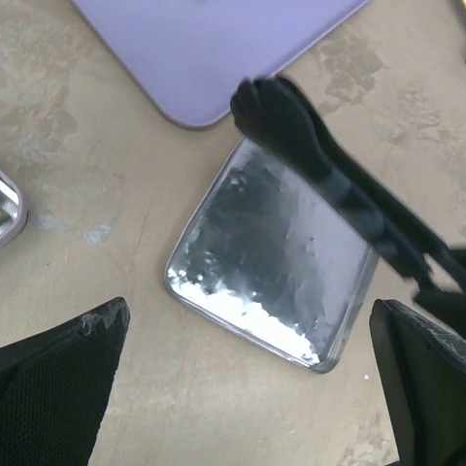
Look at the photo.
The separation between the fingertips and the lilac tray located at 189,46 measures 282 millimeters.
